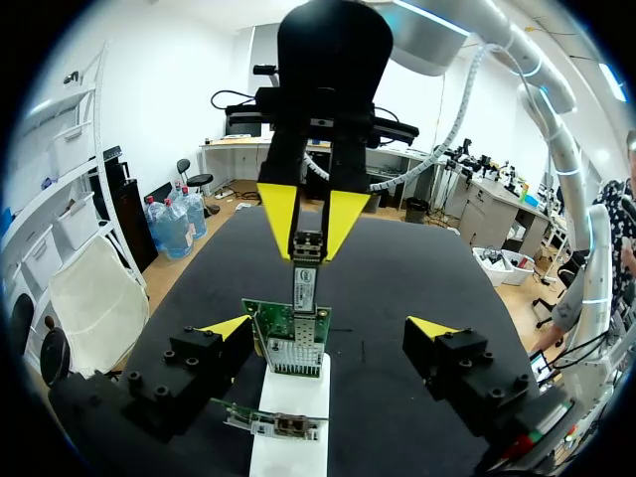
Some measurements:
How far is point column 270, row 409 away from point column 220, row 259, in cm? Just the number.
30.8

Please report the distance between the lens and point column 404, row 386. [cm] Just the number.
21.5

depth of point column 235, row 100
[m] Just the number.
2.447

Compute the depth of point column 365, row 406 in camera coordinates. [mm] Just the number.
192

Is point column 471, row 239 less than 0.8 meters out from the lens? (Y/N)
N

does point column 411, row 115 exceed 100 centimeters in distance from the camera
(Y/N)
Y

